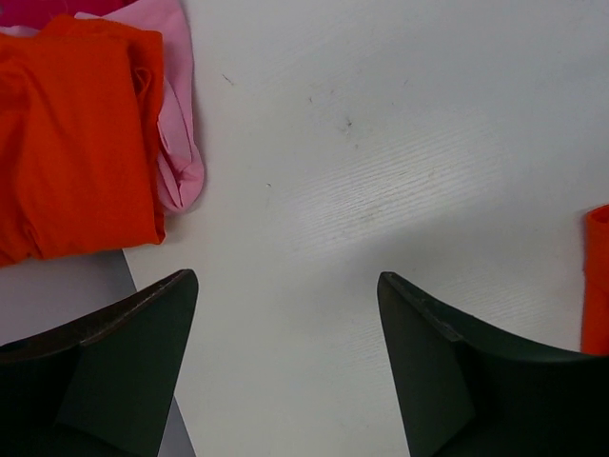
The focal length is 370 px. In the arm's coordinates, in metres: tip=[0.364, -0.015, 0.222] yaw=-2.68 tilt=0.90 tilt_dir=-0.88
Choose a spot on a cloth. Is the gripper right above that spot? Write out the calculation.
Cloth: pixel (81, 83)
Where the gripper would land: (356, 250)
Gap right in the picture ~ -0.220 m
Gap up in the picture ~ 0.143 m
Picture right, in the arm's axes = (cos(yaw), sin(yaw)) = (cos(-2.68), sin(-2.68)) = (-0.895, -0.445)
Picture up, in the arm's axes = (-sin(yaw), cos(yaw)) = (0.445, -0.895)
Move = gap right * picture right + gap up * picture up = -0.220 * (-0.895, -0.445) + 0.143 * (0.445, -0.895) = (0.261, -0.030) m
New position = tip + move = (0.364, -0.015) + (0.261, -0.030) = (0.625, -0.045) m
Distance to move = sqrt(0.261**2 + (-0.030)**2) = 0.263 m
Lined up (within 0.02 m)? 0.263 >= 0.02, so no
